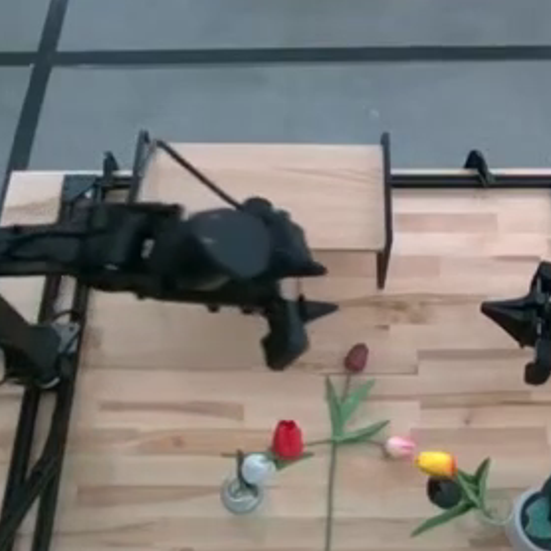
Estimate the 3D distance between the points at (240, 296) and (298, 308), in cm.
5.9
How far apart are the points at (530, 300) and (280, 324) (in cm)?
43.7
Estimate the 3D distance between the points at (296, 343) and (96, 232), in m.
0.204
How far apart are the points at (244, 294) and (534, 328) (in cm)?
43.8
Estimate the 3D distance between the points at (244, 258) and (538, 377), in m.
0.493
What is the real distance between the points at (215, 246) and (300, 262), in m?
0.106
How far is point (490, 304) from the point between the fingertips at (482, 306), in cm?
1.2
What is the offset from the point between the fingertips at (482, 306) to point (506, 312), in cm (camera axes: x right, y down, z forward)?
2.9, 0.7, -1.8
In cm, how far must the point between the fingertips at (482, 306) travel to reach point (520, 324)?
5.7
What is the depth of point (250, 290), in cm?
61.7
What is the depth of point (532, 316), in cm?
86.2
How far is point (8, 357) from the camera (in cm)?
88.3
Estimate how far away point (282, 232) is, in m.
0.590
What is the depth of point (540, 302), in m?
0.887
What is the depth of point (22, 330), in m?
0.851
